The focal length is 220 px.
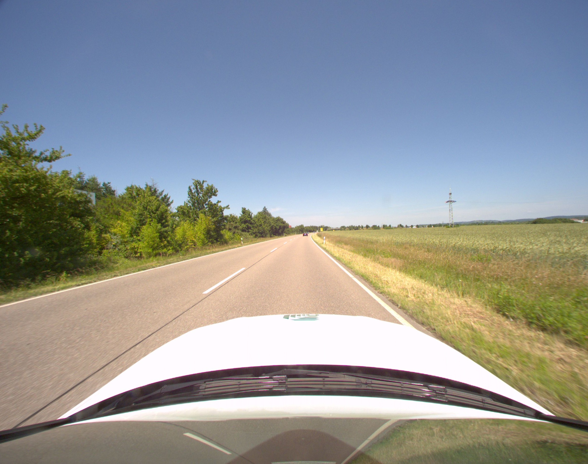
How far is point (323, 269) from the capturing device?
29.1 feet

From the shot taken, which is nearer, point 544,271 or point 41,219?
point 544,271

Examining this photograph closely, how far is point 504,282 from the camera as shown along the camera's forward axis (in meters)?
5.64

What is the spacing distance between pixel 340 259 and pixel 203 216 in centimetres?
1878

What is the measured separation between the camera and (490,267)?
659 centimetres

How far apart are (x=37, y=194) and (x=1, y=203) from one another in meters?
0.92

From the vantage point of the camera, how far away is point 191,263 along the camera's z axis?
442 inches

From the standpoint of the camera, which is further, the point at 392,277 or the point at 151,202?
the point at 151,202

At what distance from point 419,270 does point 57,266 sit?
14.3 m

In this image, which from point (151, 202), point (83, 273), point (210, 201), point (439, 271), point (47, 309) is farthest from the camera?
point (210, 201)

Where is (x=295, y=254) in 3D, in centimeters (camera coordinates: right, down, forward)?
(-19, 159, 1461)

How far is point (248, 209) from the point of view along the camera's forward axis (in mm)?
48913

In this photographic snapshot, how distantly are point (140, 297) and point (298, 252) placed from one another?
39.1ft

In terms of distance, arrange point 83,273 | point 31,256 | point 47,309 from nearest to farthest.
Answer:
1. point 47,309
2. point 31,256
3. point 83,273

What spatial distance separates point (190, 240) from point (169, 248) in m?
6.19

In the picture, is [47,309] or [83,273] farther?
[83,273]

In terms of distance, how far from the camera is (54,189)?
29.4ft

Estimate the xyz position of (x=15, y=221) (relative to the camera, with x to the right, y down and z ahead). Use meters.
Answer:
(-10.41, -0.32, 8.10)

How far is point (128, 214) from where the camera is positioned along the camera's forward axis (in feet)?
53.4

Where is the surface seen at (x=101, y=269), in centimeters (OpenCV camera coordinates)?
(-869, 168, 972)

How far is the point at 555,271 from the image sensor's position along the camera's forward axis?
547 cm

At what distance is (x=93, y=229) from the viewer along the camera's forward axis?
59.5ft

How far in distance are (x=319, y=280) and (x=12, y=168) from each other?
37.5ft
